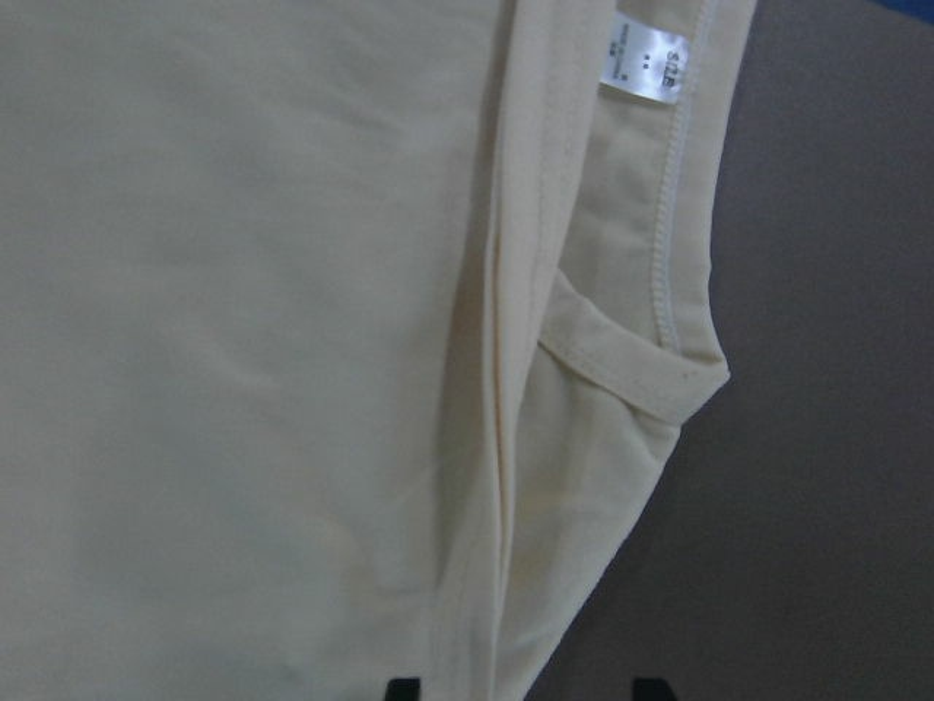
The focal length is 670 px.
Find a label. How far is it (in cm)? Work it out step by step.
Position in the image: (647, 57)
Opposite edges: (609, 48), (683, 70)
Size in the image = √((683 - 609)² + (70 - 48)²) = 77 px
Real size ≈ 2.3 cm
Depth = focal length · real size / size in the image = 670 · 2.3 / 77 = 20.0 cm
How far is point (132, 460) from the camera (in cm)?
16.6
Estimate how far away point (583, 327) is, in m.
0.183
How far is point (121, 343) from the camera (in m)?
0.168
